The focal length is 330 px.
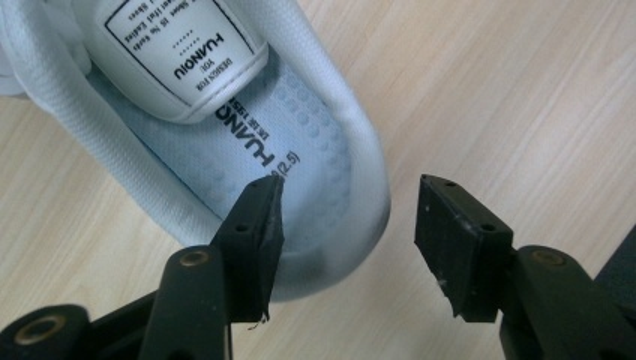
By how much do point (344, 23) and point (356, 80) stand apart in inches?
1.24

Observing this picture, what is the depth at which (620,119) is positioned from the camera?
185 mm

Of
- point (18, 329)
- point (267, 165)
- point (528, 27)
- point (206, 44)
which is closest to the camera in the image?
point (18, 329)

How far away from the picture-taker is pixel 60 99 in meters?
0.089

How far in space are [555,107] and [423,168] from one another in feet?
0.271

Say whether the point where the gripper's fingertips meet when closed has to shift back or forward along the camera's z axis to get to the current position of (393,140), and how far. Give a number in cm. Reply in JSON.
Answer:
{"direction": "forward", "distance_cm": 7.1}

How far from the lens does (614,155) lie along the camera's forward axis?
187mm

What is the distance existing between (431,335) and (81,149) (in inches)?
9.14

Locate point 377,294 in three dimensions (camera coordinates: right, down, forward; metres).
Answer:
(0.035, 0.068, 0.194)

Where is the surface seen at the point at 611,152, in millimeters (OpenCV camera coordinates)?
(169, -16, 187)

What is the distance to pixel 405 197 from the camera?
188mm

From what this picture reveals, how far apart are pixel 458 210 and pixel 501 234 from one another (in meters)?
0.012

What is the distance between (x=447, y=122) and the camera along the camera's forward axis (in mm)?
184

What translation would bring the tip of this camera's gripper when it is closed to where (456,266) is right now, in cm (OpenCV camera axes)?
(2.2, 1.2, -3.9)

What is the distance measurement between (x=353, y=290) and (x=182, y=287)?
0.483ft

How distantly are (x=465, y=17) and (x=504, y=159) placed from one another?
8.3cm

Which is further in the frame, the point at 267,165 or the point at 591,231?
the point at 591,231

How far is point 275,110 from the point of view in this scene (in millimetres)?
135

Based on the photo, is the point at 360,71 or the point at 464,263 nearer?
the point at 464,263

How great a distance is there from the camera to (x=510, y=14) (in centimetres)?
17.9

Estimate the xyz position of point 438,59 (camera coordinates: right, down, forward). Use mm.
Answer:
(67, -68, 181)

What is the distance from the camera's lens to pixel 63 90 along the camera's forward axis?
0.089 meters

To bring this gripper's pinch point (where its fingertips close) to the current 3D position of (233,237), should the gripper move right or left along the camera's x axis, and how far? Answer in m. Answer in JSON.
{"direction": "left", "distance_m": 0.028}

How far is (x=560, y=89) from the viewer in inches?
7.21

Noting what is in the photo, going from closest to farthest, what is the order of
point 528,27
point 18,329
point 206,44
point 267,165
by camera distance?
1. point 18,329
2. point 206,44
3. point 267,165
4. point 528,27

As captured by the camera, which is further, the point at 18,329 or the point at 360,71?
the point at 360,71

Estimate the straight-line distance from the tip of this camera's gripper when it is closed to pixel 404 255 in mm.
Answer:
96
